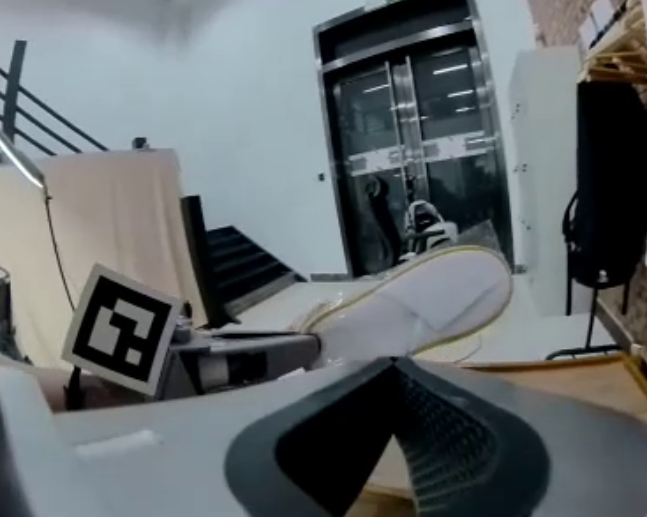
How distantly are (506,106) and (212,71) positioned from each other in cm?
418.9

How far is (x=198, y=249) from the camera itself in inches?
103.18

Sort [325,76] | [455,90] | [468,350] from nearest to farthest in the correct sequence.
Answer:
[468,350] → [455,90] → [325,76]

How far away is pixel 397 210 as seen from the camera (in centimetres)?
296.9

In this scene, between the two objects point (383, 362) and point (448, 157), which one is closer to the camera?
point (383, 362)

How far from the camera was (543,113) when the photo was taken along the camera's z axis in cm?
110.9

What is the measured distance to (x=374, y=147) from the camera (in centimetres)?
291.2

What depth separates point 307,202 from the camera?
3.355 m

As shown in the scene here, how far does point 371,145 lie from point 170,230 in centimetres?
231.7

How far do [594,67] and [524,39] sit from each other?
2269 millimetres

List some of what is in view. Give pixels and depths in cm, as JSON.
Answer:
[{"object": "slipper", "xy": [409, 297], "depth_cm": 27.0}]

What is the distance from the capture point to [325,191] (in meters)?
3.186

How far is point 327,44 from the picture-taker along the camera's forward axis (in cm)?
275.9

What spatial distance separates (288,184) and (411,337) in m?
3.368

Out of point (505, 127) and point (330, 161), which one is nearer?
point (505, 127)

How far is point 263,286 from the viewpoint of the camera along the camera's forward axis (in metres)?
3.400

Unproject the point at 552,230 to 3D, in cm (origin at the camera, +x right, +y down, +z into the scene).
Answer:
(142.4, -14.9, 126.4)

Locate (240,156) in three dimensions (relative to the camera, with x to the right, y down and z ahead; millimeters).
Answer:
(-1220, -1410, 3694)
